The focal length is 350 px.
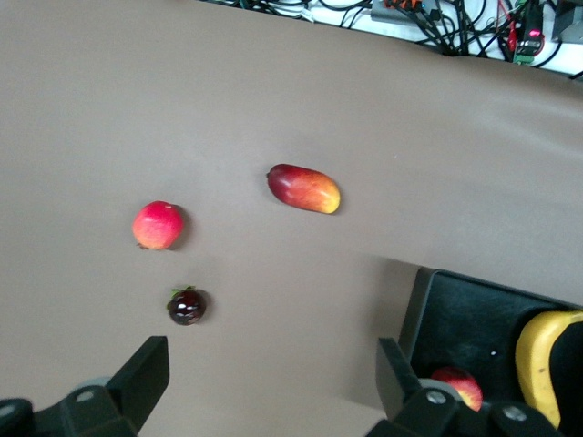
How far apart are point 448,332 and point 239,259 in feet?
1.218

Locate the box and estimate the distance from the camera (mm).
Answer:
(474, 314), 574 mm

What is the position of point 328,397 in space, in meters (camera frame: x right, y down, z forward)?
(0.058, 0.300, 0.601)

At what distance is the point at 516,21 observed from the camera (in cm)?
54.2

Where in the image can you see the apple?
(460,383)

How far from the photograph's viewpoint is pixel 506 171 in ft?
1.861

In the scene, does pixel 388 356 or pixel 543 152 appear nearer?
pixel 388 356

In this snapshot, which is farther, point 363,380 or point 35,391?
point 35,391

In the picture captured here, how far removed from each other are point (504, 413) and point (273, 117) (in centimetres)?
56.4

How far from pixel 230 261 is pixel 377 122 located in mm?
344

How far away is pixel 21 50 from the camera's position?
64.5cm

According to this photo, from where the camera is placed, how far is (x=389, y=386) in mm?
129

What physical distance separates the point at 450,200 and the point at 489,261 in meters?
0.118

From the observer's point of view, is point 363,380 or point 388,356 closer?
point 388,356

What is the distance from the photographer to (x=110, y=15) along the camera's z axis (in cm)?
62.9

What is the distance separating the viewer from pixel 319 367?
60.2 centimetres

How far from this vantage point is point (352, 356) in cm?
59.7

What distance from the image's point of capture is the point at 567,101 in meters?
0.556

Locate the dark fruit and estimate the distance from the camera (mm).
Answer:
[186,306], 575 mm

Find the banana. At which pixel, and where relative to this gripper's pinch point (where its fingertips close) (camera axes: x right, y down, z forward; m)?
(547, 362), offset (0.391, 0.149, 0.362)

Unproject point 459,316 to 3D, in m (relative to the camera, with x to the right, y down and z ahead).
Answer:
(0.271, 0.155, 0.577)
